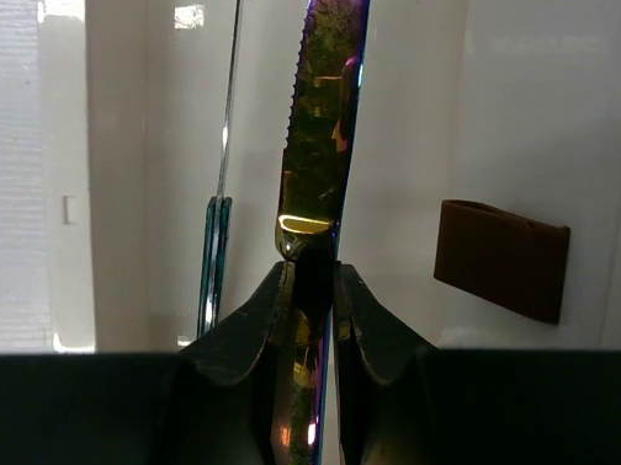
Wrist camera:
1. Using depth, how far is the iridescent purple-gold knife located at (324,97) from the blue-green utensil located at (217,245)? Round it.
11 cm
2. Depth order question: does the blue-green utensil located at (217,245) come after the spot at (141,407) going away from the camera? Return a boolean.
true
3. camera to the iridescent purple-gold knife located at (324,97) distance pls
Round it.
13 cm
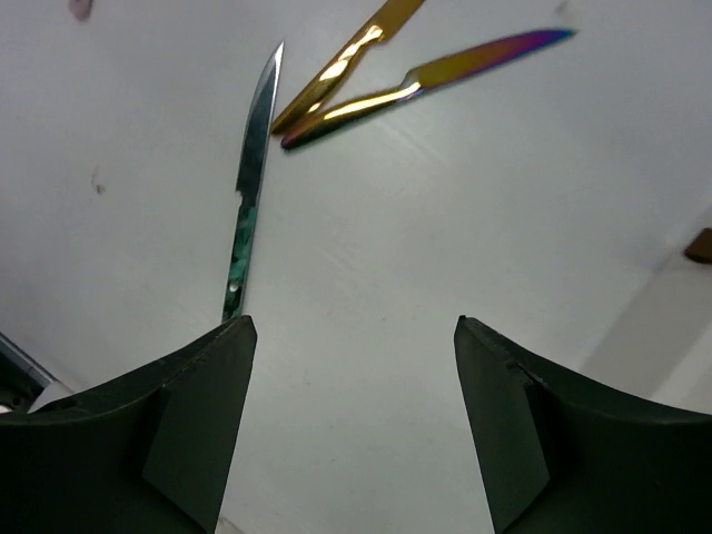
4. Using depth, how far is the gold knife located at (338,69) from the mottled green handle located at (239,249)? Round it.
15 cm
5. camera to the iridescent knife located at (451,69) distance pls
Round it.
30 cm
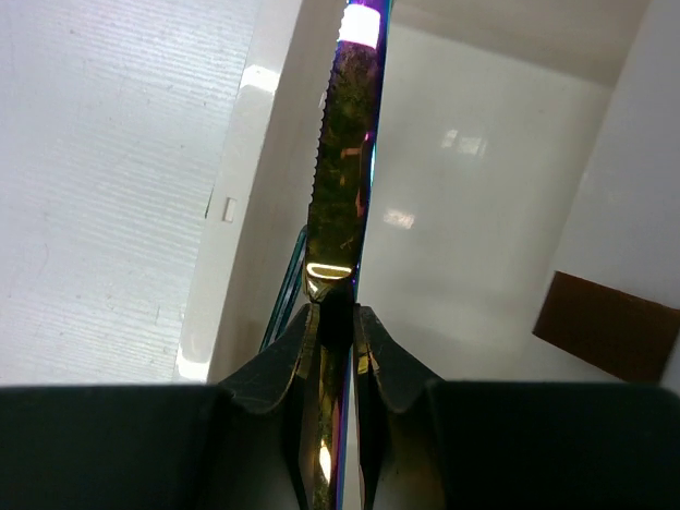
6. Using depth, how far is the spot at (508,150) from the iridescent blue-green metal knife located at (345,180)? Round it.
13 cm
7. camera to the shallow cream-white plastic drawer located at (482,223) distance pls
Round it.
23 cm
